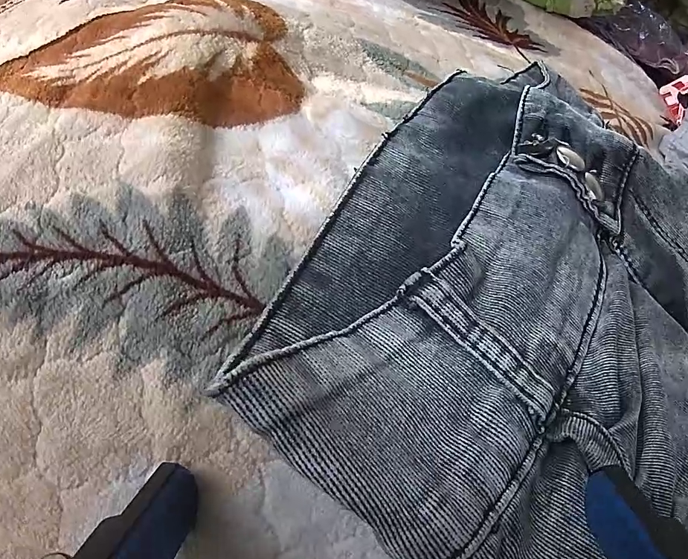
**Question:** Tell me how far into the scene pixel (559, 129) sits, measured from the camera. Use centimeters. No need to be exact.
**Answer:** 20

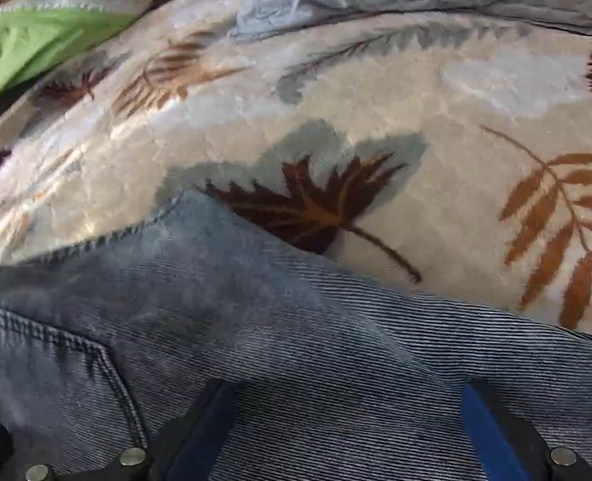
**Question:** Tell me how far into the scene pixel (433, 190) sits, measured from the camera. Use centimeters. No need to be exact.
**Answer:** 16

